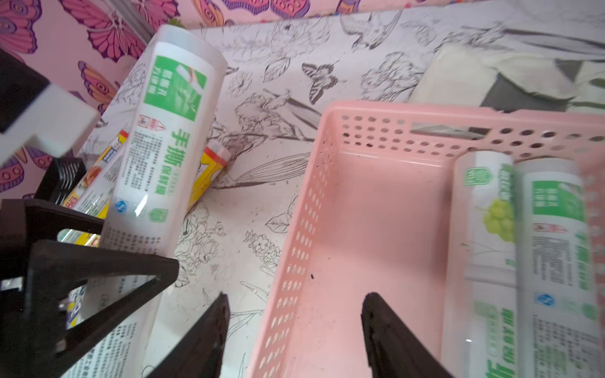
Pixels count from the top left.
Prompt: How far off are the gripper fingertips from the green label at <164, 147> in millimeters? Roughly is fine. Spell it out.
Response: One hundred nineteen millimetres.

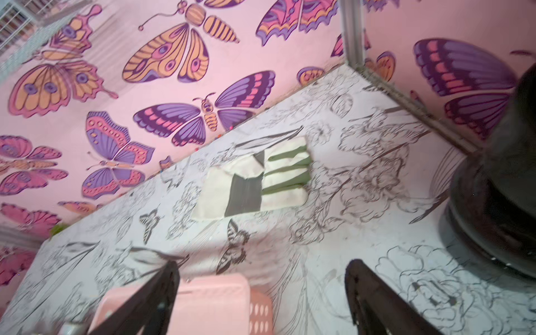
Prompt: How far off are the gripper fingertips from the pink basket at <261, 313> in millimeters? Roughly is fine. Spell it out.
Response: One hundred sixty-nine millimetres.

